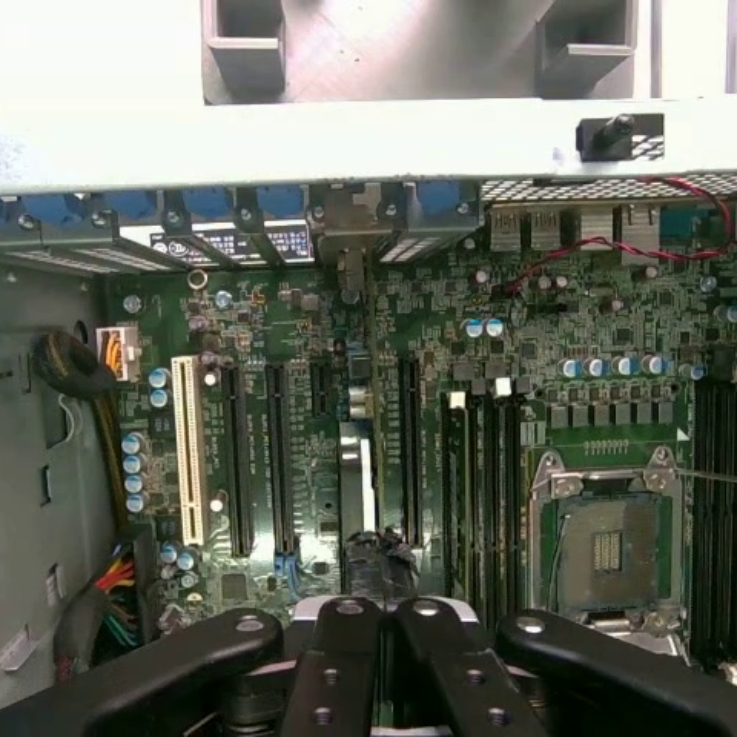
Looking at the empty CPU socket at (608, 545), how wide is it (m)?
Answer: ~0.071 m.
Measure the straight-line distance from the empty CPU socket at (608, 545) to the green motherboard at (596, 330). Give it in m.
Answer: ~0.106 m.
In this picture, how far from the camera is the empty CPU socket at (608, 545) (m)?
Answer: ~0.295 m.
